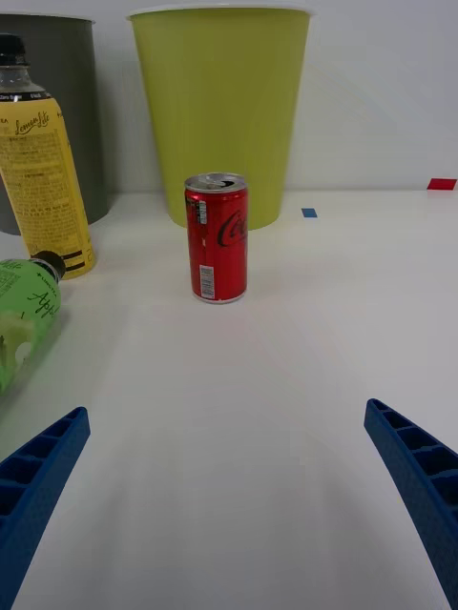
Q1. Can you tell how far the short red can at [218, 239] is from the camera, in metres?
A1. About 0.303 m.

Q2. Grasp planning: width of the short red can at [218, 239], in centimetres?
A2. 4.9 cm wide.

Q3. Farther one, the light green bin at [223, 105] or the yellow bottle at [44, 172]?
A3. Looks like the light green bin.

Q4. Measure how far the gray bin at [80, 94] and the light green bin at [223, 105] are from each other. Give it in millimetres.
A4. 177 mm

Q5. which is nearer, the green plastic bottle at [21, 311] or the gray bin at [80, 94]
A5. the green plastic bottle

